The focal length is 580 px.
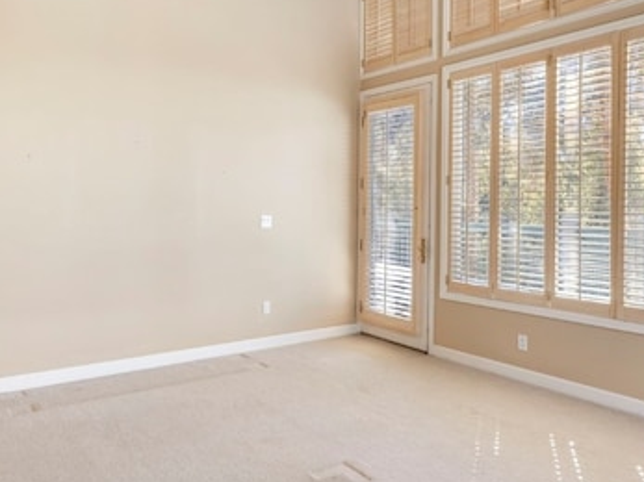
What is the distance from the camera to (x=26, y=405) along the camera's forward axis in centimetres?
381

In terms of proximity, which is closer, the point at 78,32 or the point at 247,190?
the point at 78,32

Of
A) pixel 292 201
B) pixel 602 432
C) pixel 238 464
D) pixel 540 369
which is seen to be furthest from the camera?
pixel 292 201

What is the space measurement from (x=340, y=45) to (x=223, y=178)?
6.24 feet

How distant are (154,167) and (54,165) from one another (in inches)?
30.8

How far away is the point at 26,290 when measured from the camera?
4.10 metres

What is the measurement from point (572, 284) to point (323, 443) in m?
2.14

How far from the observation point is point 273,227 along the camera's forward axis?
541 cm

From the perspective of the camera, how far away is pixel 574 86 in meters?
4.17

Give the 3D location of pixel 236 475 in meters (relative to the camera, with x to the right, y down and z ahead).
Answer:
(-0.43, 1.16, 2.93)

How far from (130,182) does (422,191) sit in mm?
2523

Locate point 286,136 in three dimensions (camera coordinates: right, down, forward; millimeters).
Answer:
(-343, -991, 5444)

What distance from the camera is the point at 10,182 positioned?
3.97 metres

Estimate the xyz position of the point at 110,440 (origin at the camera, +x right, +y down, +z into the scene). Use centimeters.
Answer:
(-121, 113, 330)

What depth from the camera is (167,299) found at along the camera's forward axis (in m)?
4.79

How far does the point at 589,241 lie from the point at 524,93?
3.95 ft

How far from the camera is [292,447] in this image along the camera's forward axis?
10.7 ft

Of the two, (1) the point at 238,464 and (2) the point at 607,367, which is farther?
(2) the point at 607,367

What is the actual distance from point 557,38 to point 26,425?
14.4 feet

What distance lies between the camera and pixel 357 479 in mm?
2920

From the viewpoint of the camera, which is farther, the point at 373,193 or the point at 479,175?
the point at 373,193

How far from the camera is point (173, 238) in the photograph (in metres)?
4.79

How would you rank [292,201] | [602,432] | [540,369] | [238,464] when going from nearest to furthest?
[238,464] → [602,432] → [540,369] → [292,201]
